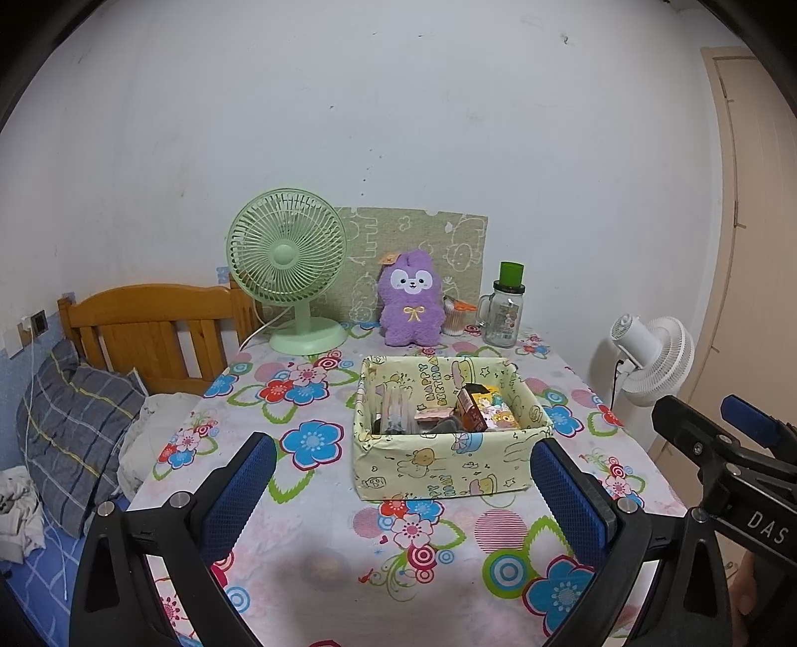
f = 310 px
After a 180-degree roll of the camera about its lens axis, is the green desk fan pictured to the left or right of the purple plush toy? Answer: right
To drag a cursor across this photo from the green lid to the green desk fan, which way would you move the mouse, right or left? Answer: left
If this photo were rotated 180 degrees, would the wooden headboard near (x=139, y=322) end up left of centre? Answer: no
